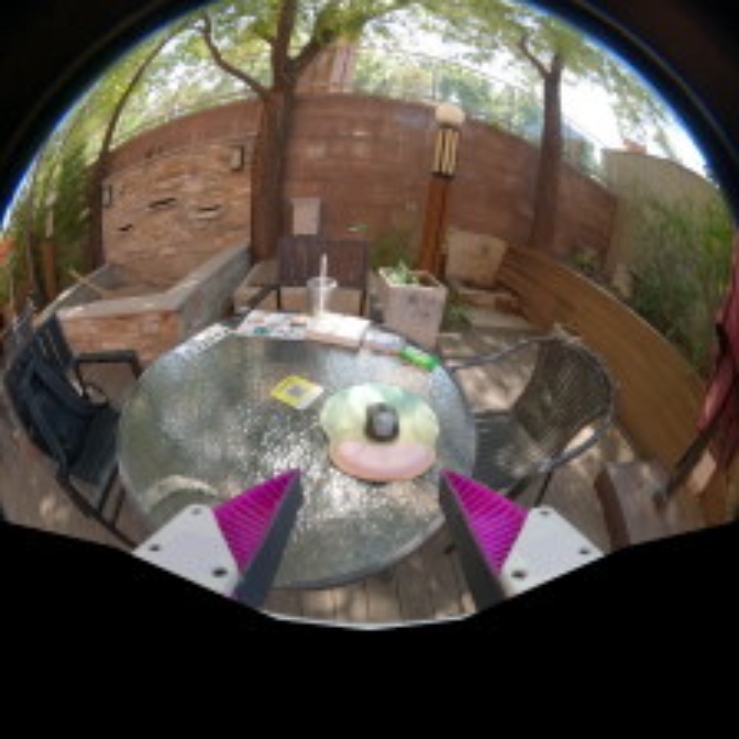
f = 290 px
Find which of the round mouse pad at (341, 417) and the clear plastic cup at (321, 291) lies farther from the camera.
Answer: clear plastic cup
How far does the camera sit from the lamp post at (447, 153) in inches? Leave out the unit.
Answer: 70.8
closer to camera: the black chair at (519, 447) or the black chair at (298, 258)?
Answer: black chair at (519, 447)
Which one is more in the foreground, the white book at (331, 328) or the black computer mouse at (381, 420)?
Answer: black computer mouse
